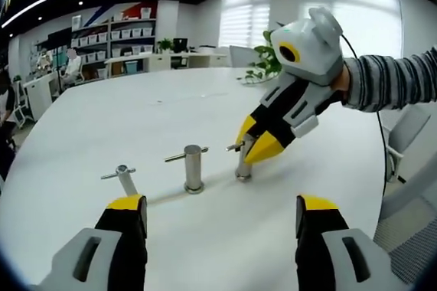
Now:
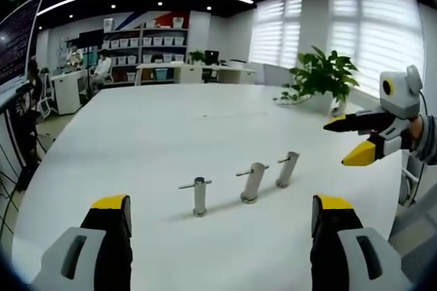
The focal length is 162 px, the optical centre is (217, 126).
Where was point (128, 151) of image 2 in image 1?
[80, 145]
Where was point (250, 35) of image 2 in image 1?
[219, 20]
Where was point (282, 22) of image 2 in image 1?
[251, 5]
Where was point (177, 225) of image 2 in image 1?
hidden
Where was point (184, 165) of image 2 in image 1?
[128, 153]
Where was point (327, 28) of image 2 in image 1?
[298, 10]
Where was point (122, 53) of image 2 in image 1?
[92, 49]
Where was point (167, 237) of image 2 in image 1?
hidden
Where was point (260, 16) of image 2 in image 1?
[229, 1]
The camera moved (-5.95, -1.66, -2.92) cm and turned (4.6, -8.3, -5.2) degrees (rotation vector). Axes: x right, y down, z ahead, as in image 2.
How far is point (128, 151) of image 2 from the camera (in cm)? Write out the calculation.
In image 1: (80, 145)
Lens distortion: too large to triangulate
Depth by eye ~ 31.1 cm
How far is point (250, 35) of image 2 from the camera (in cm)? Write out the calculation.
In image 1: (219, 20)
Lens distortion: too large to triangulate
Depth by eye ~ 401.0 cm
